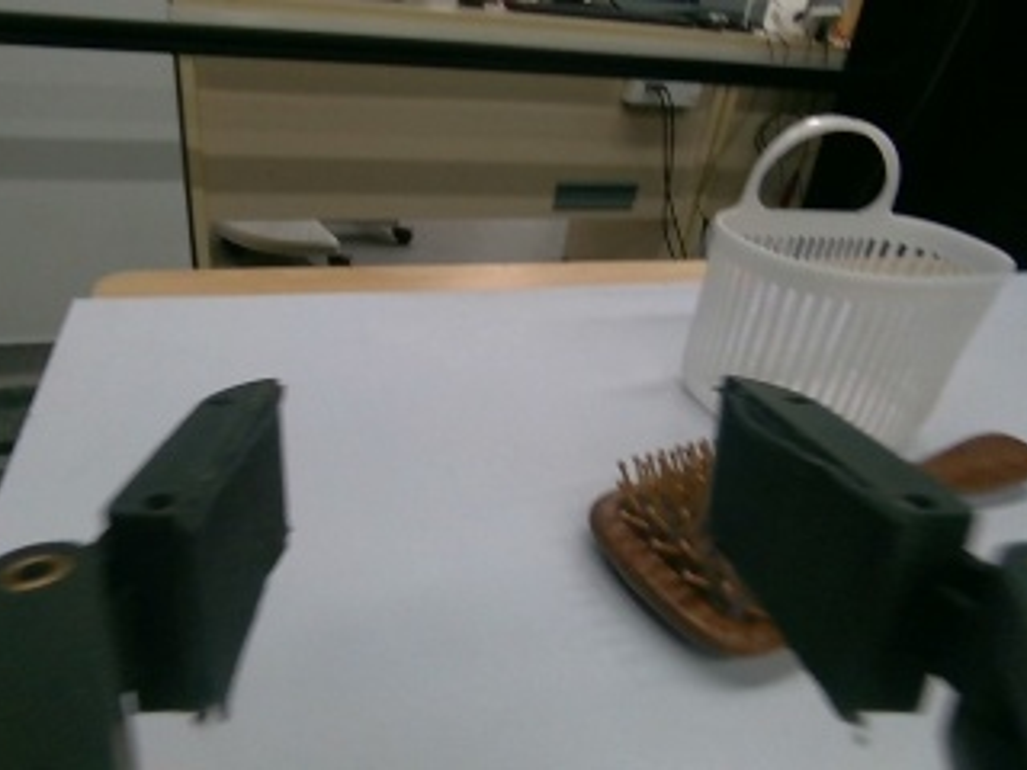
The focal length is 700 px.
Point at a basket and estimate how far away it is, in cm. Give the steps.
Pixel: (845, 312)
Endpoints: (714, 223), (955, 365)
Span in the image = √((955 − 714)² + (365 − 223)²) = 280 px
Real span ≈ 12.9 cm
Distance from the camera = focal length × real span ÷ span in the image = 700 × 12.9 ÷ 280 = 32.2 cm
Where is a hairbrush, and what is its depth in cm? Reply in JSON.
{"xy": [688, 547], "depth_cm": 24.5}
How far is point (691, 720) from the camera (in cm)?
20.9
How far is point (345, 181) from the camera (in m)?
1.474
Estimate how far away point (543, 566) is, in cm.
25.9
